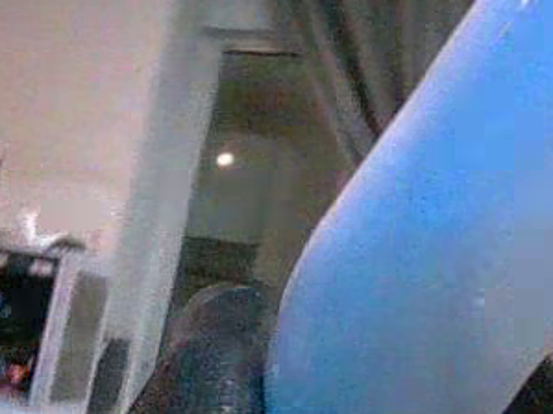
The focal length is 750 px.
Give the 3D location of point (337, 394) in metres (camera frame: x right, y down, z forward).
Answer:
(0.005, 0.016, 0.062)

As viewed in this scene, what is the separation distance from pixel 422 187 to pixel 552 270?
1.2cm

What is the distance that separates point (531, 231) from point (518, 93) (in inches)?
0.42

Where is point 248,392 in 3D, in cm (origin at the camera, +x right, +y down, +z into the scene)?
(-0.3, 1.7, 6.6)

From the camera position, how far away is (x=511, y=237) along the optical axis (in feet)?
0.190

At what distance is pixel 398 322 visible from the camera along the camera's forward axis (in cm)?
6.0

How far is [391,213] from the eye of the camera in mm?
61

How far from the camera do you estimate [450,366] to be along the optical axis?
0.198 feet

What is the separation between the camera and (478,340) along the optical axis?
0.060 m

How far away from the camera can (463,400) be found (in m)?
0.061

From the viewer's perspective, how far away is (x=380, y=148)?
64 mm

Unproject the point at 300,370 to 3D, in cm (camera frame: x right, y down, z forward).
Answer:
(0.2, 1.4, 6.4)

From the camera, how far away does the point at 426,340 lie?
0.197 ft

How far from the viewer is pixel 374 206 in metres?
0.061
